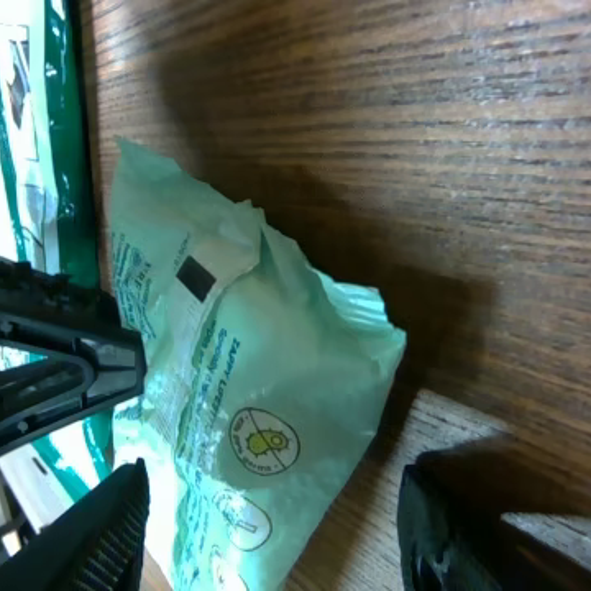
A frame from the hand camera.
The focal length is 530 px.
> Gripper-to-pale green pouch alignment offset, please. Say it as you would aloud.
Right by zero millimetres, then up by twenty-nine millimetres
